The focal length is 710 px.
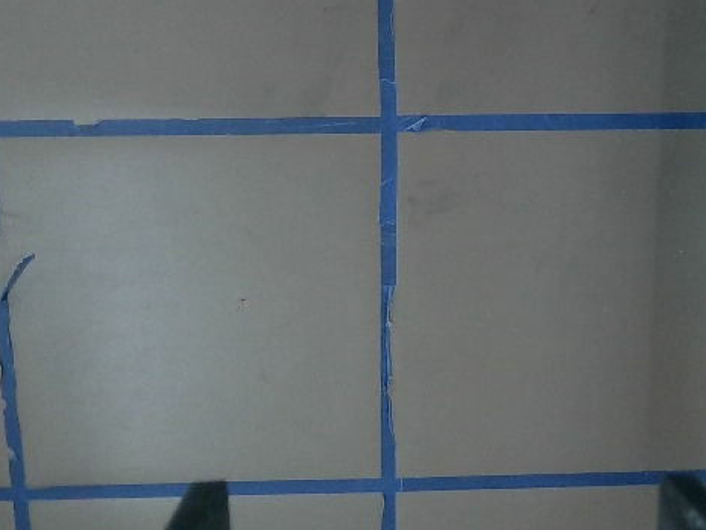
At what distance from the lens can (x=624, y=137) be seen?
0.430 m

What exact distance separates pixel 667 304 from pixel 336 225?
221mm

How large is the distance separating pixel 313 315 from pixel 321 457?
0.099m

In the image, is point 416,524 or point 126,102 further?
point 416,524

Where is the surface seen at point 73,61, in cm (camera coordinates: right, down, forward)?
(-16.7, -12.2, 42.6)

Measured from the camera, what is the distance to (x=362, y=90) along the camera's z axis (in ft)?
1.400

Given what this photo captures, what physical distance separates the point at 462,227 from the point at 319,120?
11.1cm

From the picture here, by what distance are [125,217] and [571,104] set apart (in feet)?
0.937

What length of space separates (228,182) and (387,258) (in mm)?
110

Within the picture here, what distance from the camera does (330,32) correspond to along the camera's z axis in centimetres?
42.0

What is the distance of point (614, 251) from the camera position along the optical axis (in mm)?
446

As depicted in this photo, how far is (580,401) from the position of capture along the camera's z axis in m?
0.468

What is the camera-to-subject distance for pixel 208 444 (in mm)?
479

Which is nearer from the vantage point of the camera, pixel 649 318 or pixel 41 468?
pixel 649 318

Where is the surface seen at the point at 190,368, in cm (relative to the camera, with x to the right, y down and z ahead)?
(-10.5, 6.7, 46.7)

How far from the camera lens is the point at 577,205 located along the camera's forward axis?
1.443ft

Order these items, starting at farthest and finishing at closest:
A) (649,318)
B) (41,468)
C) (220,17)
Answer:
(41,468)
(649,318)
(220,17)

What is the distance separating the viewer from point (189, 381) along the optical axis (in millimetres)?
469

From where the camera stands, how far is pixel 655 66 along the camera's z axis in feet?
1.378

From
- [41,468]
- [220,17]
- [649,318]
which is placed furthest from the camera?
[41,468]

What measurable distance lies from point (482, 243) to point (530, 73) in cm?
10.9

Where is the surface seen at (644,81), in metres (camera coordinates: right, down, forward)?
(0.179, -0.113, 0.422)
